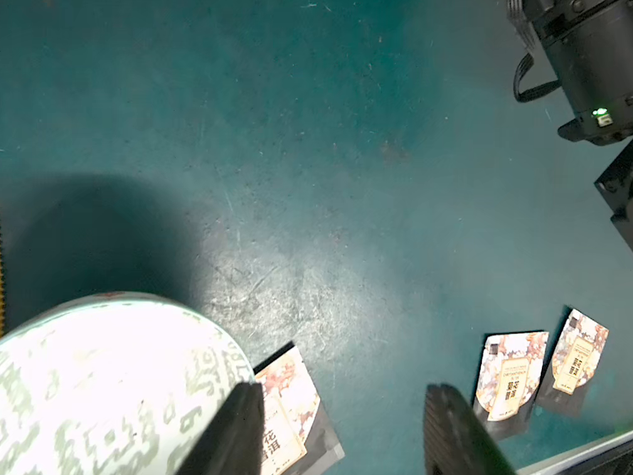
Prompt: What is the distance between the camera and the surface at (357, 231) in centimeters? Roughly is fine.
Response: 27cm

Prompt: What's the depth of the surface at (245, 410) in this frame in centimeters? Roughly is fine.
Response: 9cm

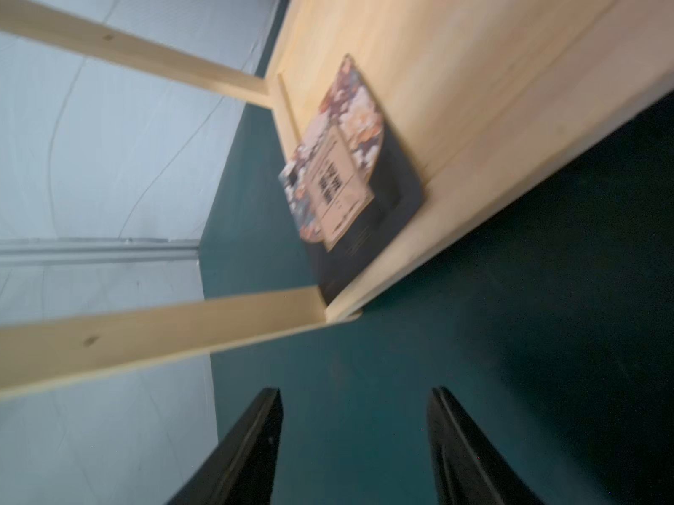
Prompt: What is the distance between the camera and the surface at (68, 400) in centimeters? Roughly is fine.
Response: 45cm

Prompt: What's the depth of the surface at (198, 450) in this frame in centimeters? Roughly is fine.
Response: 49cm

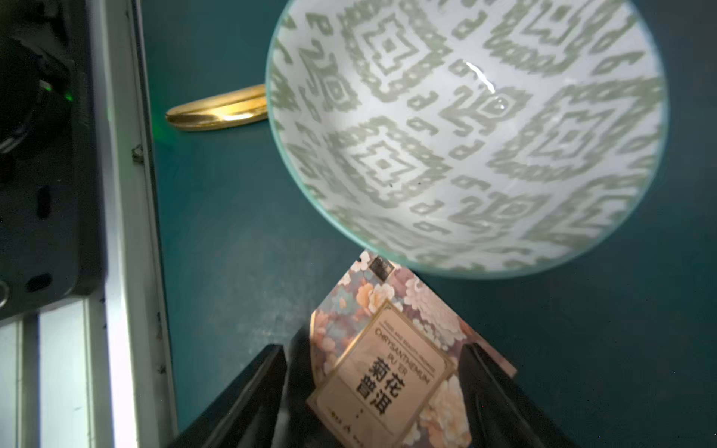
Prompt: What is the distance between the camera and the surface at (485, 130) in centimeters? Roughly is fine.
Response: 12cm

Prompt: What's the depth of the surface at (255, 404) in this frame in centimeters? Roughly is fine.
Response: 8cm

